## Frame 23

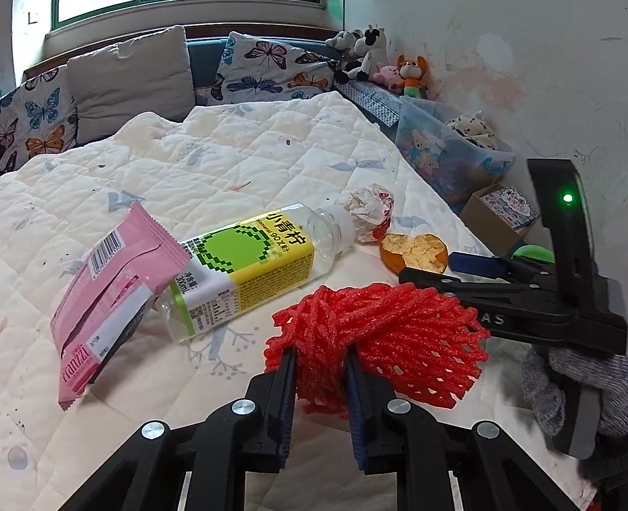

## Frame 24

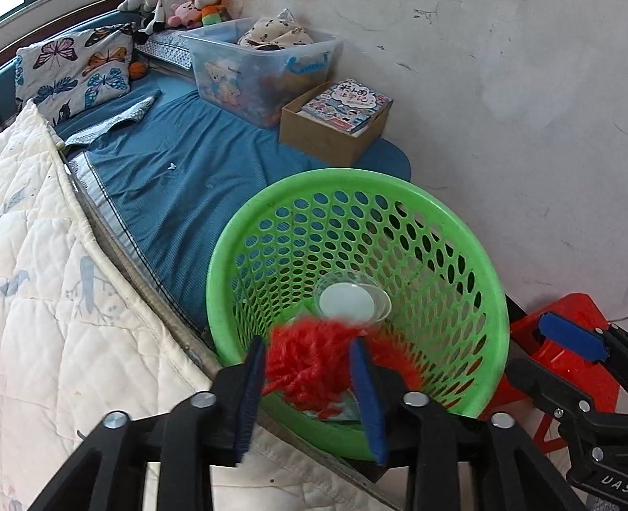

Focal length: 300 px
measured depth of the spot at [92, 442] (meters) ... 0.049
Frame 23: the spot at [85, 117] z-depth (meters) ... 0.952
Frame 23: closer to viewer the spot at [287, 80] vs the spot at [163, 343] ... spot at [163, 343]
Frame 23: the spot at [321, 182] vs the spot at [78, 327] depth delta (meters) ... 0.211
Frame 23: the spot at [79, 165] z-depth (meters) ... 0.307
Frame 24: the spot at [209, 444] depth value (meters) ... 0.062
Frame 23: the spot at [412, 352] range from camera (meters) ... 0.111
